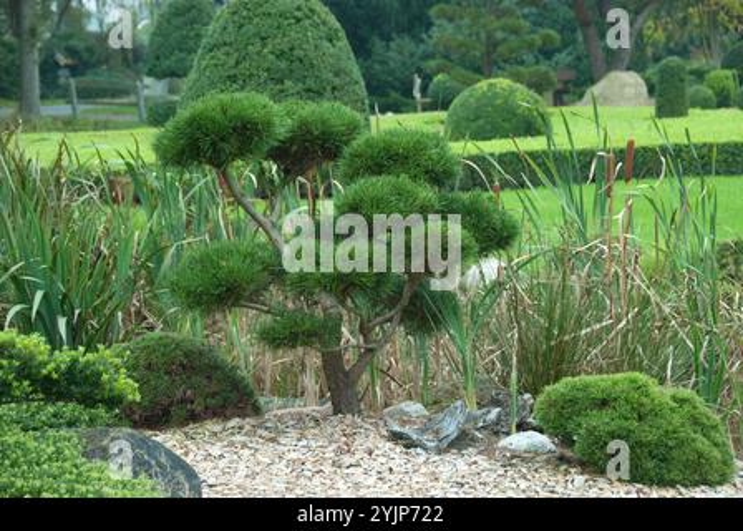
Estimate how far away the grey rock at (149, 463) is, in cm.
419.5
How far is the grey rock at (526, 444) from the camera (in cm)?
502.7
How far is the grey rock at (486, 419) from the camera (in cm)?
529.7
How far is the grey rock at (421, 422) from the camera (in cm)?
508.6
